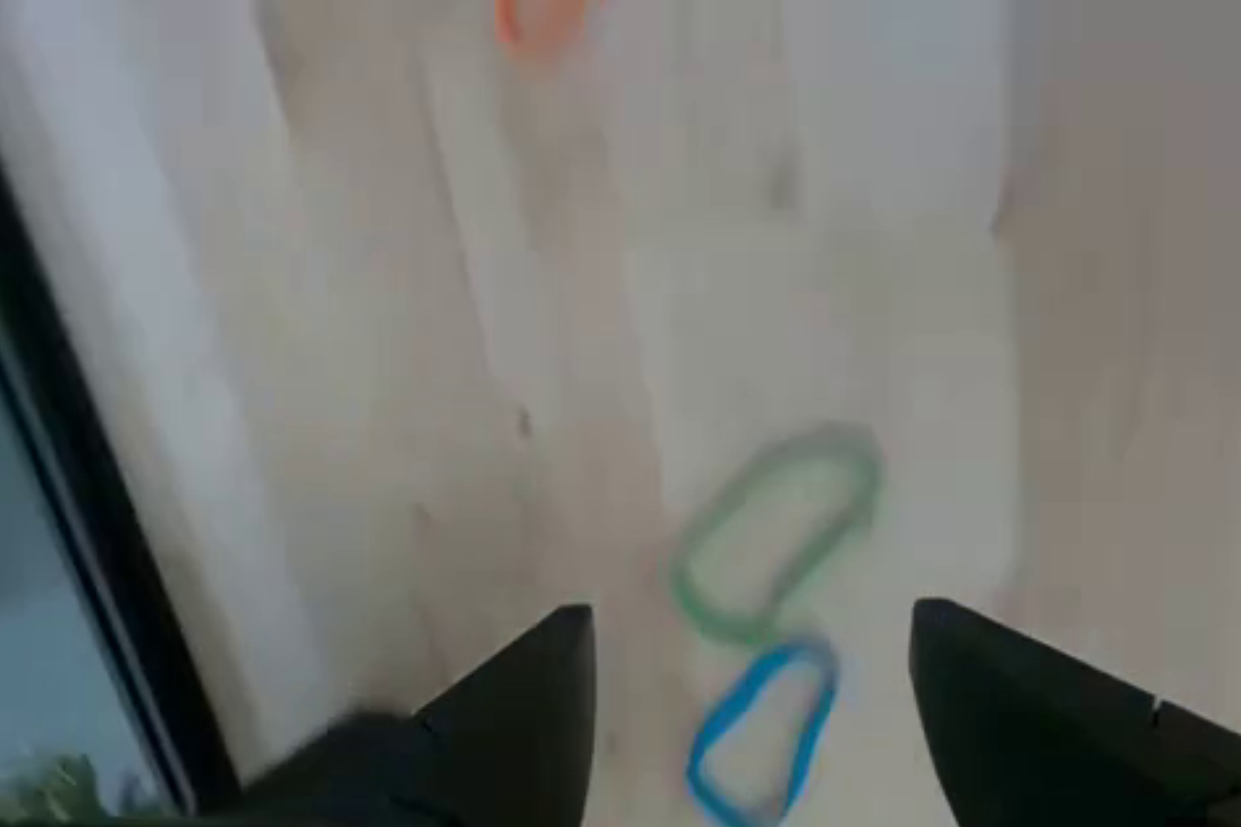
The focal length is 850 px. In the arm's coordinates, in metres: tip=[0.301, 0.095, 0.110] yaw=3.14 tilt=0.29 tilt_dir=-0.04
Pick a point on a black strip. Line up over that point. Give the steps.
Black strip: pixel (90, 514)
Going straight down, the gripper lands at: (841, 408)
Error right in the picture ≈ -0.260 m
Error up in the picture ≈ -0.053 m
Picture right, in the arm's axes = (cos(yaw), sin(yaw)) = (cos(3.14), sin(3.14)) = (-1.000, 0.002)
Picture up, in the arm's axes = (-sin(yaw), cos(yaw)) = (-0.002, -1.000)
Move = error right × picture right + error up × picture up = -0.260 × (-1.000, 0.002) + (-0.053) × (-0.002, -1.000) = (0.260, 0.052) m
New position = tip + move = (0.301, 0.095) + (0.260, 0.052) = (0.561, 0.147) m
Length of the move = √(0.260² + 0.052²) = 0.265 m
Lined up to begin with (within 0.02 m)? 0.265 ≥ 0.02, so no
